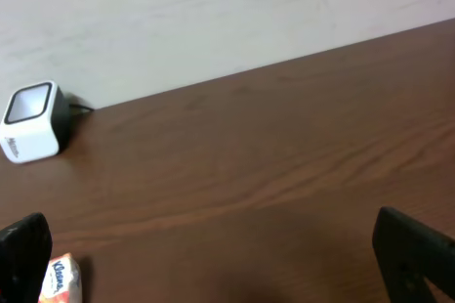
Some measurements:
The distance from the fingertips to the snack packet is 22.1cm.
